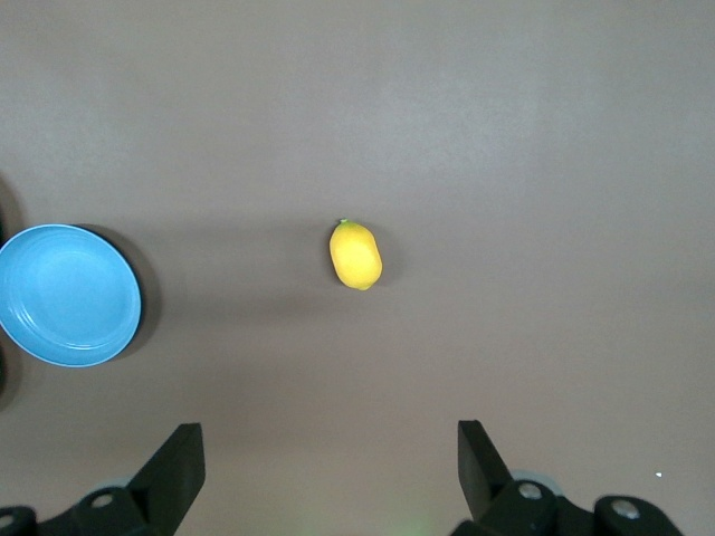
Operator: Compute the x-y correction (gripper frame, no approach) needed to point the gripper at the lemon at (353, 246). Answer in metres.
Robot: 0.006 metres right, 0.046 metres up
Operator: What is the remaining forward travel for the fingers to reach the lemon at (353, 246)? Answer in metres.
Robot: 0.371 metres
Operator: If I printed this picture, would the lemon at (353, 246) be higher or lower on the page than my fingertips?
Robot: higher
